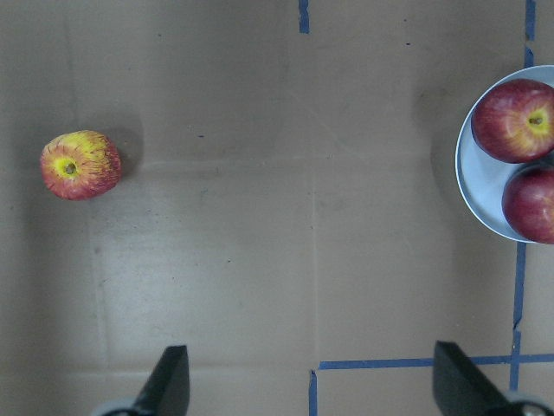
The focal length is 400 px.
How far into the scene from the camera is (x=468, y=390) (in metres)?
0.117

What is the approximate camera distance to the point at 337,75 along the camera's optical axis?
1.395 ft

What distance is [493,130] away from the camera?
0.373m

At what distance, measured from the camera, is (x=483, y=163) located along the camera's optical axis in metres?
0.430

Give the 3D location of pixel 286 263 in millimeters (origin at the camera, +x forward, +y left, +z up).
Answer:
(455, -10, -61)

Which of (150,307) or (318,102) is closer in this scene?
(318,102)

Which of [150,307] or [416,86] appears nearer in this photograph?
[416,86]

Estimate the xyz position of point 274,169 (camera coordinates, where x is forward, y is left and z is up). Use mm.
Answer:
(440, 4, 44)

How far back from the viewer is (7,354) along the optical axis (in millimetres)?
471

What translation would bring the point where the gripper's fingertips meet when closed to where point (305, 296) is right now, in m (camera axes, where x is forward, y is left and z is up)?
(0.300, -0.020, -0.042)

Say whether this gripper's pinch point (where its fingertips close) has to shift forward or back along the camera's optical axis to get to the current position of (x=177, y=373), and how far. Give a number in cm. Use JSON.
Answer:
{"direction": "back", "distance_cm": 2.8}

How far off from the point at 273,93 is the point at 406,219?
0.201 metres

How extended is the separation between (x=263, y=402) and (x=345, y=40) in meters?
0.421

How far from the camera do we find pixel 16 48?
0.423 metres

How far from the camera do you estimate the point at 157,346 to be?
18.46 inches

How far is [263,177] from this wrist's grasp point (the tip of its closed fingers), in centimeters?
29.7

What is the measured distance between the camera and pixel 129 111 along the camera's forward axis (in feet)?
1.418

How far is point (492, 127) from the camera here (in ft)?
1.225

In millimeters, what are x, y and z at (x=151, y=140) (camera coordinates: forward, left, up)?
(437, 138, 74)

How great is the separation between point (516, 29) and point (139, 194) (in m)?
0.438

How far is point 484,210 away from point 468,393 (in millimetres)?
365

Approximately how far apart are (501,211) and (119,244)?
42.5 centimetres

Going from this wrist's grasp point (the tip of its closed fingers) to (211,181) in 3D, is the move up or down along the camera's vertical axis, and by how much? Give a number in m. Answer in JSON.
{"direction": "up", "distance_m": 0.088}

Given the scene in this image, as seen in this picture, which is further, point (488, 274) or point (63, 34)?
point (488, 274)

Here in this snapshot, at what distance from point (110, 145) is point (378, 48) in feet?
0.970
